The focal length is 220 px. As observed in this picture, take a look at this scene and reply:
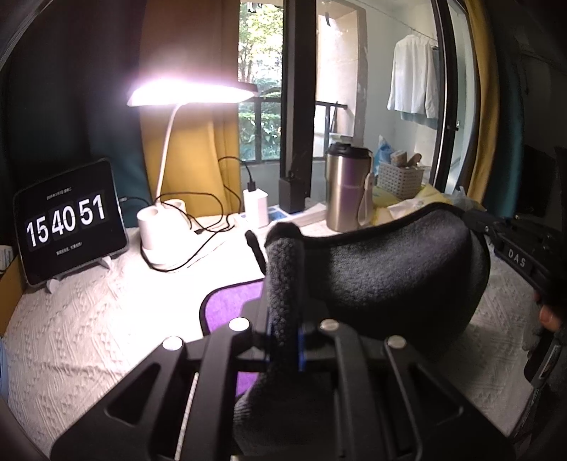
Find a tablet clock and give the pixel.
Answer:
[71, 220]

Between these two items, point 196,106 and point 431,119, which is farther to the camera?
point 431,119

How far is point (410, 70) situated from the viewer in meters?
1.193

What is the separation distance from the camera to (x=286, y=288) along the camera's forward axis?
0.310 ft

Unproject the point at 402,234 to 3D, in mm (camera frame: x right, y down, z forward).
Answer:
(110, 5, 176)

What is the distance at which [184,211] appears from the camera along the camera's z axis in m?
0.355

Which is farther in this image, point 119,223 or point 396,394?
point 119,223

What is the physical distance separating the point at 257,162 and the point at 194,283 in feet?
6.767

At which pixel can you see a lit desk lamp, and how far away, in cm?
(160,231), 32.0 cm

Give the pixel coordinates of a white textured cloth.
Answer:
(78, 340)

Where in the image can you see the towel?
[397,273]

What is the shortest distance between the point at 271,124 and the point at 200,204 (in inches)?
77.42

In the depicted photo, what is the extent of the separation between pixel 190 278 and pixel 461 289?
1.066 ft

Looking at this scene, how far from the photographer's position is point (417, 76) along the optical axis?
45.66 inches

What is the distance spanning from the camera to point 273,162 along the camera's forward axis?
232.1 centimetres

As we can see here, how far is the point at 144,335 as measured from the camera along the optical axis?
19.3 centimetres

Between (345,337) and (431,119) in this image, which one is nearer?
(345,337)

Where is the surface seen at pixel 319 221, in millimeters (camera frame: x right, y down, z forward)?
(79, -17, 454)

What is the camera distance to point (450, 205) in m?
0.193

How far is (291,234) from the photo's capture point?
0.360 feet

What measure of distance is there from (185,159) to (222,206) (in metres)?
0.117
